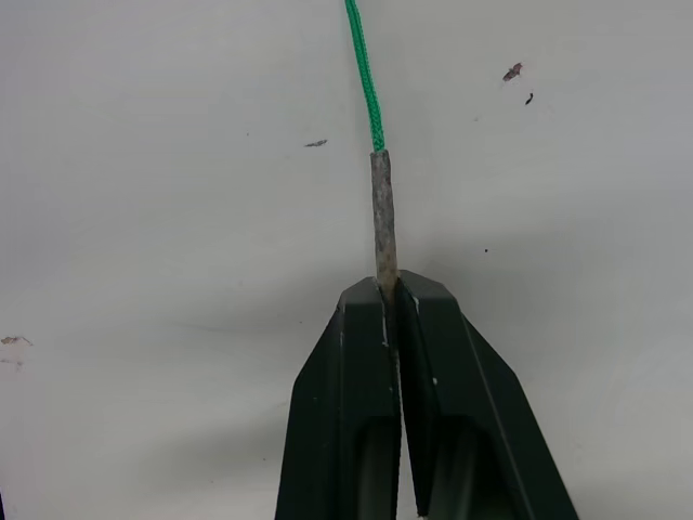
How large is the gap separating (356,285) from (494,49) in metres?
0.086

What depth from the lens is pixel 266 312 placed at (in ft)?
0.371

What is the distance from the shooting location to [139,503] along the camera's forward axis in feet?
0.350

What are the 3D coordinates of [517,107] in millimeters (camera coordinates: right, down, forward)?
(49, -43, 121)

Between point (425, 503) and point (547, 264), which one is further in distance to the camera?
point (547, 264)

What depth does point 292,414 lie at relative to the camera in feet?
0.212

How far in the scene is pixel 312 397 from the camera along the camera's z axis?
6.6 cm

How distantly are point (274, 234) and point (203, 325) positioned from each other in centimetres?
3.1

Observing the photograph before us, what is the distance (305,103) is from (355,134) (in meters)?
0.017

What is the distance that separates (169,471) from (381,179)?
93 millimetres

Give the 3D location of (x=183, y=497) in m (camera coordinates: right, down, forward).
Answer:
(-0.041, 0.061, 0.107)

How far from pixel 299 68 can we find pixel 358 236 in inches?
2.08

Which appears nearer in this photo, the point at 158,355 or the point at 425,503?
the point at 425,503

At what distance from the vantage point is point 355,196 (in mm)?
116

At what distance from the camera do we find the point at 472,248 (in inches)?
4.49

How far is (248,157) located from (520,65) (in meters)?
0.084

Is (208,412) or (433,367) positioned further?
(208,412)

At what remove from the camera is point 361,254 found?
0.114m

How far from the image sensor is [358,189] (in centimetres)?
11.6

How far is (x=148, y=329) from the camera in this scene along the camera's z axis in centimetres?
11.4

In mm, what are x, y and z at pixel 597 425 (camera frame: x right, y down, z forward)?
(64, 43, 107)
